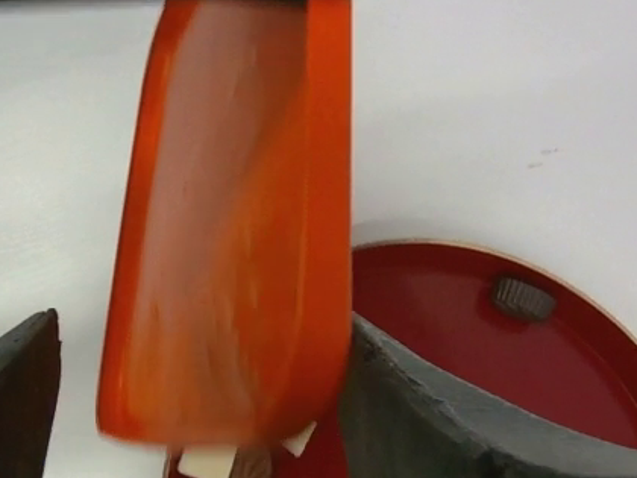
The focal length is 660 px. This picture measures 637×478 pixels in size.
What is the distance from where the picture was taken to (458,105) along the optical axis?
48.1cm

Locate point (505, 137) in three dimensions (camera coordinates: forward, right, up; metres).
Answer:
(0.478, 0.124, 0.069)

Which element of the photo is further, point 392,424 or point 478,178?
point 478,178

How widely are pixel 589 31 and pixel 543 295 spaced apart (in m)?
0.226

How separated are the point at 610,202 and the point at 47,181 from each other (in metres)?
0.372

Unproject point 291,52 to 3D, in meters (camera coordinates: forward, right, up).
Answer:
(0.130, -0.006, 0.037)

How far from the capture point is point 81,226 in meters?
0.398

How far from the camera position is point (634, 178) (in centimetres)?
48.6

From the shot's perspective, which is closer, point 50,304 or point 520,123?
point 50,304

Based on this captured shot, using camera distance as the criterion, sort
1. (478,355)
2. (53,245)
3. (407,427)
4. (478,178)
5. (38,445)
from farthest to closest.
1. (478,178)
2. (478,355)
3. (53,245)
4. (38,445)
5. (407,427)

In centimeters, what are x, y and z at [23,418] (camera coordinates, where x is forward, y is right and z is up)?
(10.9, -5.2, -3.2)

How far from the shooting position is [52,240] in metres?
0.391

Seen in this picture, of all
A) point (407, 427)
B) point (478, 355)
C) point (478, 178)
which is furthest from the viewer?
point (478, 178)

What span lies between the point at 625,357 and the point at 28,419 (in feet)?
1.260

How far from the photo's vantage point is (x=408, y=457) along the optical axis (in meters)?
0.097

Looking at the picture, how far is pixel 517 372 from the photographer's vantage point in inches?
16.39

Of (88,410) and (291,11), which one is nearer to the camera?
(291,11)

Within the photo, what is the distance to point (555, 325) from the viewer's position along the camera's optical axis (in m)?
0.431

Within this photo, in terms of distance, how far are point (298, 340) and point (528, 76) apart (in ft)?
1.420

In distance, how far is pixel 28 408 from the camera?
11.2cm

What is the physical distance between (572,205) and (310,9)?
0.385 meters

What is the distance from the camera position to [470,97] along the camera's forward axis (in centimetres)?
48.4

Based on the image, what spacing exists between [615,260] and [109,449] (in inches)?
13.34
